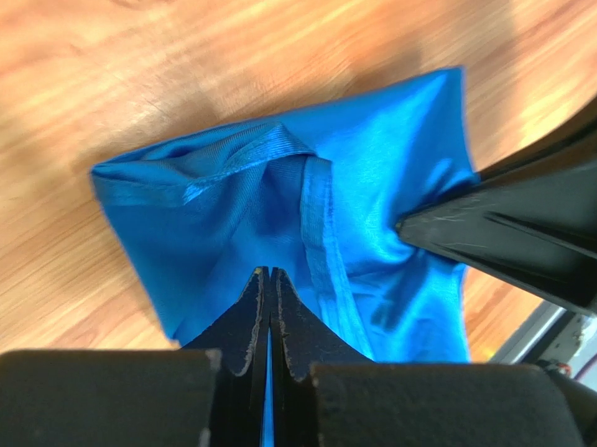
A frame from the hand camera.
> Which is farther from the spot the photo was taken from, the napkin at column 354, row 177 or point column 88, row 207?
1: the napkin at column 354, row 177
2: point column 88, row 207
1
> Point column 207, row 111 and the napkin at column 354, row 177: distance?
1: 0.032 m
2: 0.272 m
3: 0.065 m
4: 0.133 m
3
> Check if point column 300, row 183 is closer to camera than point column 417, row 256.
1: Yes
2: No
1
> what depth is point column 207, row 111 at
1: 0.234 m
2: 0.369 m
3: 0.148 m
3
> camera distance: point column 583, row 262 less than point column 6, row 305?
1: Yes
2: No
2
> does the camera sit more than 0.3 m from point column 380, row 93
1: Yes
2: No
2
